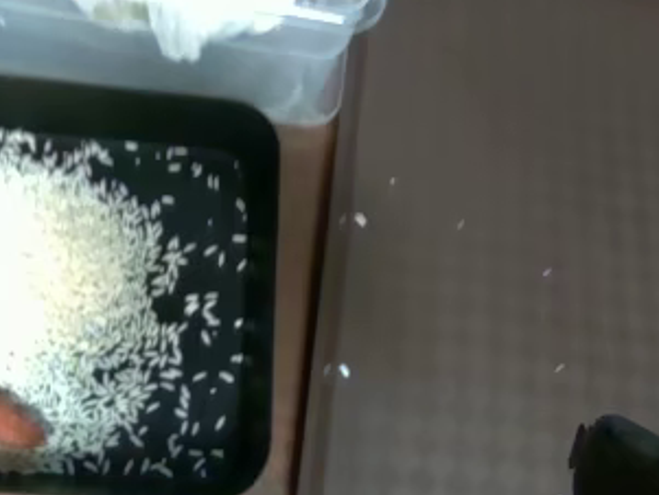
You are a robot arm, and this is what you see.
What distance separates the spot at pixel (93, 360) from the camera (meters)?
Maybe 0.330m.
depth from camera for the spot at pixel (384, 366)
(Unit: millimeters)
The camera is 364mm from the spot at pixel (384, 366).
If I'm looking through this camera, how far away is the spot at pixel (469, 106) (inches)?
That's 16.8in.
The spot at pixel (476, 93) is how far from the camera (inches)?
Around 17.0in.
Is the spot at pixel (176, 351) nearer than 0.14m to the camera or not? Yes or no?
no
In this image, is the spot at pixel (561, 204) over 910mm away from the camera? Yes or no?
no
